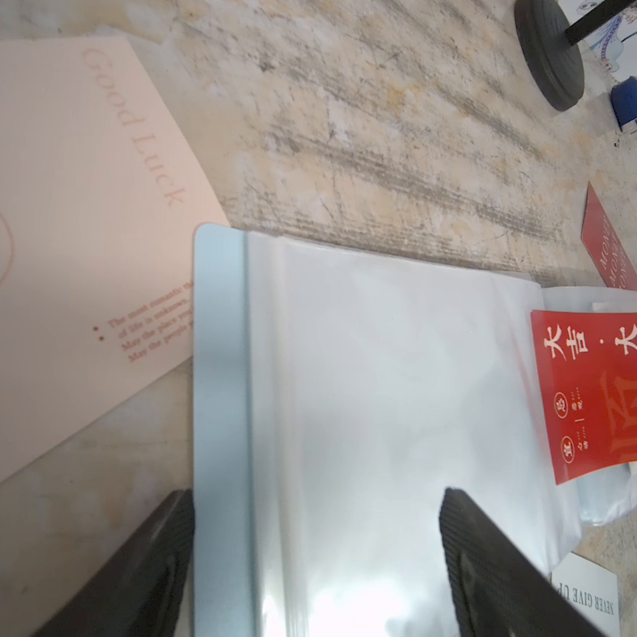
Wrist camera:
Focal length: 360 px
Along the tool's pointing axis, how far past the tip is the pale pink card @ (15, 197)?
2.9cm
Which way, and how far, should the hand shift sideways to be centered on the pale pink card?
Left 7.6cm
In the wrist camera image, does the gripper need to move up or down to point straight at the pale pink card?
Up
